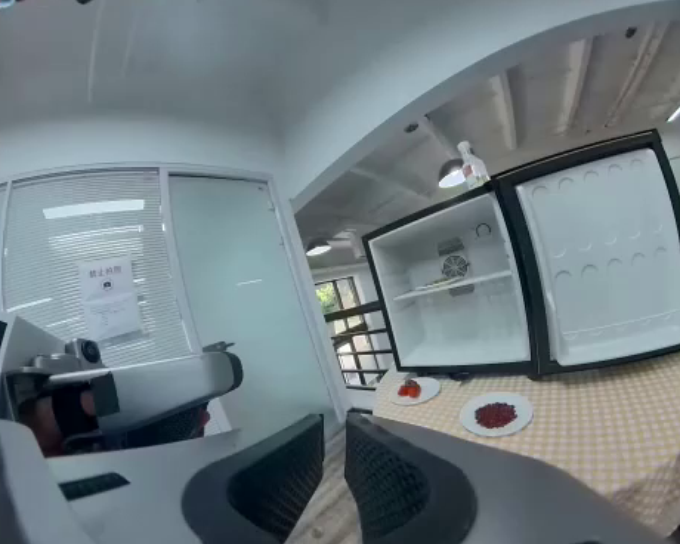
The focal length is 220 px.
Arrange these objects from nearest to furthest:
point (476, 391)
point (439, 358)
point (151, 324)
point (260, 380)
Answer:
1. point (476, 391)
2. point (439, 358)
3. point (151, 324)
4. point (260, 380)

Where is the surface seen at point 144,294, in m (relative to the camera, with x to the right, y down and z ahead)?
(-1.182, 0.099, 1.087)

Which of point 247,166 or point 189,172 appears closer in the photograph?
point 189,172

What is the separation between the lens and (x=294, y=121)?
6.927 feet

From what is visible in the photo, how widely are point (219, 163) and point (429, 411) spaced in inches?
85.46

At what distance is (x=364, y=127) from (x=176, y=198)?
1.47 metres

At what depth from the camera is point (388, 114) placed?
1.43 metres

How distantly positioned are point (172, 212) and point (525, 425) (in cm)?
203.1

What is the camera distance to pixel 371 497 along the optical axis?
0.211 feet

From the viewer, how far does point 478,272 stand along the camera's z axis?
0.68m

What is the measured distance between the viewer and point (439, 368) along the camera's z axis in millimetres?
591

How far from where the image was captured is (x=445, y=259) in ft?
2.48

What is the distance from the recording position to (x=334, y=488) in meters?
0.98

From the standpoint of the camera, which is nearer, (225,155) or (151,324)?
(151,324)

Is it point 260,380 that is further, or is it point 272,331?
point 272,331

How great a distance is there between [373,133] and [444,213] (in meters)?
1.31

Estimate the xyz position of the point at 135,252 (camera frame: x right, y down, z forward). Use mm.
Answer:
(-1273, -171, 1116)

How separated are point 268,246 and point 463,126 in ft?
11.40

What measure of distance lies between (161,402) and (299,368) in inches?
72.25

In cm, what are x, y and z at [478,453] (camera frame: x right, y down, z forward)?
(4.7, 5.8, 5.3)

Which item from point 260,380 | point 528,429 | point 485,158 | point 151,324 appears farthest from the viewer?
point 485,158

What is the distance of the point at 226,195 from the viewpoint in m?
1.75

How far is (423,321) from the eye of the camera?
82.6cm
